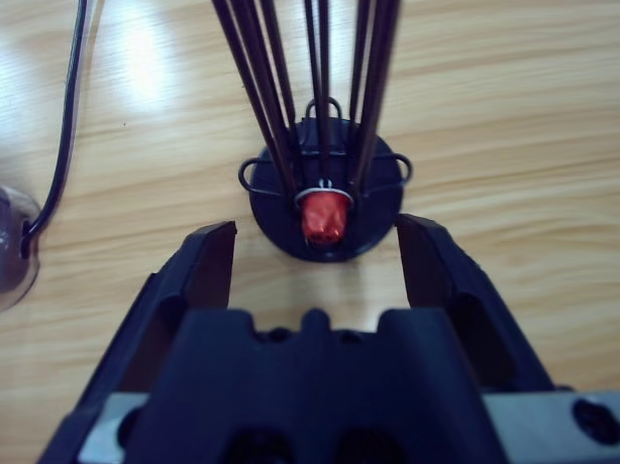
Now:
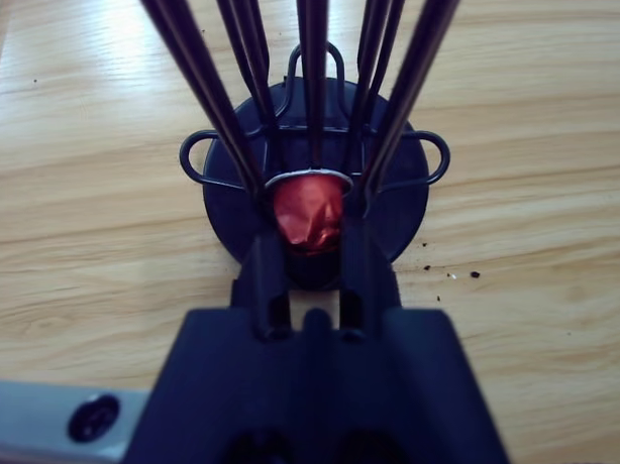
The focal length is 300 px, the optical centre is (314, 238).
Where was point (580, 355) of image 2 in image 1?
[519, 303]
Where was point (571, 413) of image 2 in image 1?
hidden
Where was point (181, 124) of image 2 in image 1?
[230, 153]
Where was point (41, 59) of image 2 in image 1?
[127, 108]
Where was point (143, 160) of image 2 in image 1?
[207, 179]
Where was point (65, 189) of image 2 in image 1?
[154, 200]
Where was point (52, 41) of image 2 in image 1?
[134, 95]
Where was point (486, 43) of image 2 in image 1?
[448, 83]
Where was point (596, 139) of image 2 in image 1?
[532, 149]
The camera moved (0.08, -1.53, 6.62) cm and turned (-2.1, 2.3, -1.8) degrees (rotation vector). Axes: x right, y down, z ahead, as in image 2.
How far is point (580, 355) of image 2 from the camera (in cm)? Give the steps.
In image 1: (519, 303)
Lens distortion: small
With the camera's turn undone = (519, 303) rotated by (2.1, -2.3, 1.8) degrees = (498, 296)
Shift in x = 498 − 580 = -82 px
Pixels from centre = 498 − 314 = 184 px
Depth = (focal length × move right − pixels from centre × move ahead) ÷ shift = (300 × 0.08 − 184 × 6.62) ÷ (-82) = (24 − 1218.08) ÷ (-82) = -1194.08 ÷ (-82) = 14.6 cm
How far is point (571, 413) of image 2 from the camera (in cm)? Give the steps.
In image 1: hidden, so can't triangulate
Depth ≈ 13.4 cm
